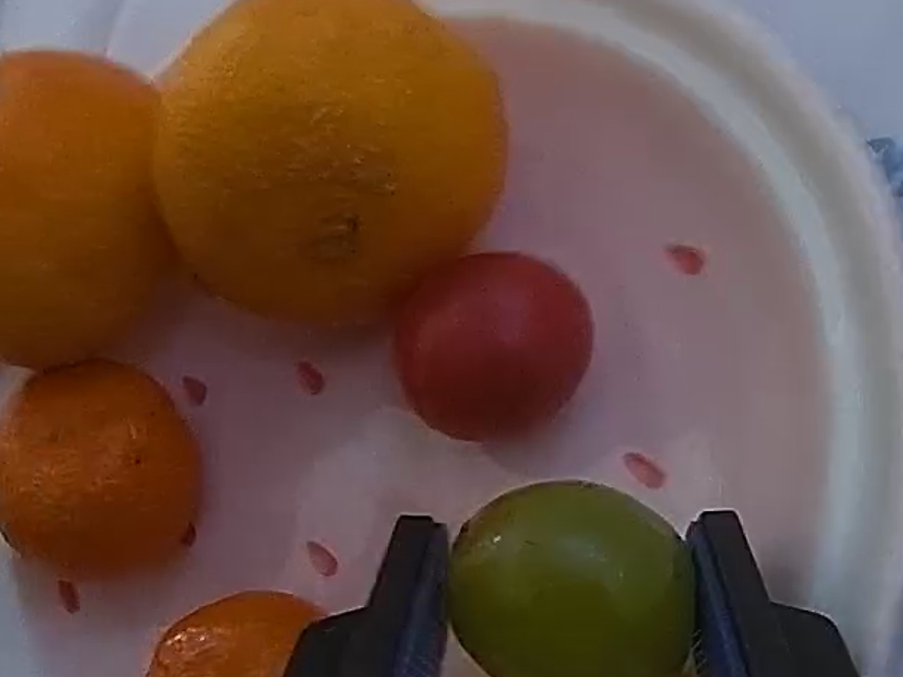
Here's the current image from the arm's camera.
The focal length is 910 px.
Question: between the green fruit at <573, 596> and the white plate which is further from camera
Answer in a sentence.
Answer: Between the green fruit at <573, 596> and the white plate, the greater distance from the camera belongs to the white plate.

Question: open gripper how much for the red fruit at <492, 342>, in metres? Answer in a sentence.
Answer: For the red fruit at <492, 342>, the width is 0.033 m.

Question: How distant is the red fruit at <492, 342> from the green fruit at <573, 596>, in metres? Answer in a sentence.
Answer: The segment joining the green fruit at <573, 596> and the red fruit at <492, 342> has a length of 0.050 m.

